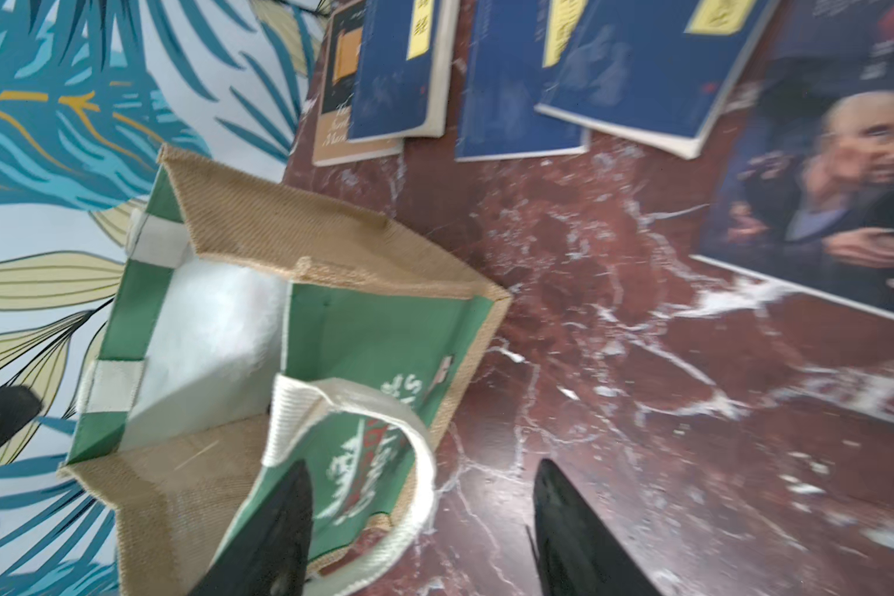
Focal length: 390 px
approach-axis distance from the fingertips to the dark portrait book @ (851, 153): 185mm
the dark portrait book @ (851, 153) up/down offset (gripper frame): 32mm up
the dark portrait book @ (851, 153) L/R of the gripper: right
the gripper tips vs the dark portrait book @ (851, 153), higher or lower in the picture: lower
